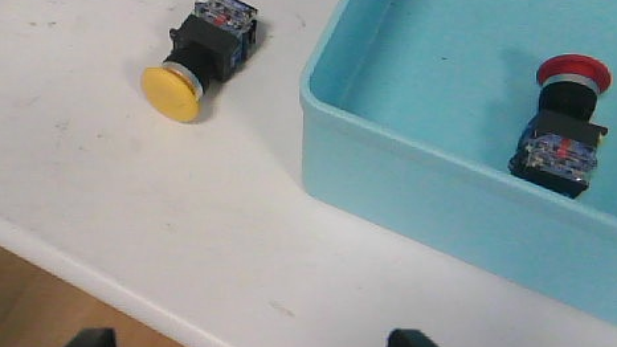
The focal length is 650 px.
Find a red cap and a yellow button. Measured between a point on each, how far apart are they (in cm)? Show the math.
Red cap: pixel (568, 62), depth ≈ 36.9 cm
Yellow button: pixel (168, 92), depth ≈ 36.7 cm
Difference in the image plane ≈ 22.5 cm
Depth difference = 36.9 − 36.7 = 0.2 cm
Distance = √(difference in the image plane² + depth difference²) = √(22.5² + 0.2²) = 22.5 cm
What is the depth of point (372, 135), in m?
0.278
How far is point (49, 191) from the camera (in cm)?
36.8
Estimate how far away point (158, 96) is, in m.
0.375
